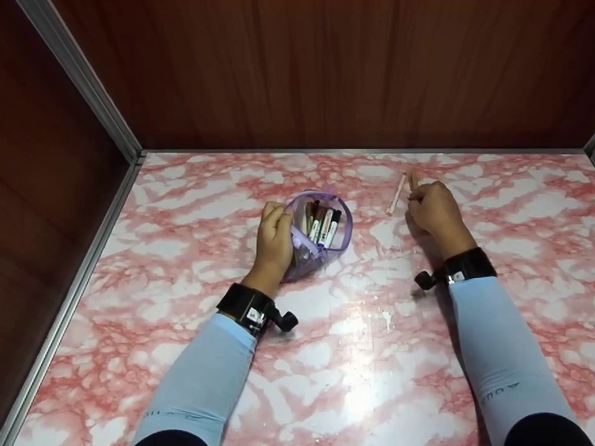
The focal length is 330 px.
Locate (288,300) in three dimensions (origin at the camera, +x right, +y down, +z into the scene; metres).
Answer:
(-0.015, 0.143, 0.601)

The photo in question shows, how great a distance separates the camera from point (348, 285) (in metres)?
0.608

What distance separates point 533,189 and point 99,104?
3.255ft

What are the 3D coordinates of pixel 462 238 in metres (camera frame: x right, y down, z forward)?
(0.288, 0.028, 0.547)

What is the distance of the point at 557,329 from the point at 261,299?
0.511m

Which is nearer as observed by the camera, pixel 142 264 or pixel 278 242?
pixel 278 242

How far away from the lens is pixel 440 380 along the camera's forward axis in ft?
1.635

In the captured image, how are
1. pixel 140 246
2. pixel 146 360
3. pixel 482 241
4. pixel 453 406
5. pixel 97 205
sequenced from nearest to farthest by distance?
1. pixel 453 406
2. pixel 146 360
3. pixel 482 241
4. pixel 140 246
5. pixel 97 205

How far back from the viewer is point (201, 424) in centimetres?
43.7

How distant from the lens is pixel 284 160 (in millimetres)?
814

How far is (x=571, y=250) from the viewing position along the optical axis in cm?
60.7

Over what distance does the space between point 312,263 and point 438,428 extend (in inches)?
12.64

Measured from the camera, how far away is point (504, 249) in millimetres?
619

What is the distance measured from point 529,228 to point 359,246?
36.3 centimetres

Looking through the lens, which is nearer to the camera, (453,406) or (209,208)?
(453,406)

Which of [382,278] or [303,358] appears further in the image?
[382,278]

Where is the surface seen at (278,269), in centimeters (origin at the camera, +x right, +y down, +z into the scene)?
(-3.2, 8.1, 57.4)

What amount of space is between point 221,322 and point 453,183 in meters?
0.574

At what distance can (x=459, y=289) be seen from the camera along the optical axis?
504 millimetres

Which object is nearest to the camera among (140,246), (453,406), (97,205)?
(453,406)

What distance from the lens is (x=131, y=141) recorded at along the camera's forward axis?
86.3 centimetres

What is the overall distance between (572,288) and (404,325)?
0.329 m

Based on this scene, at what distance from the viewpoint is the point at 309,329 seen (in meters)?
0.566
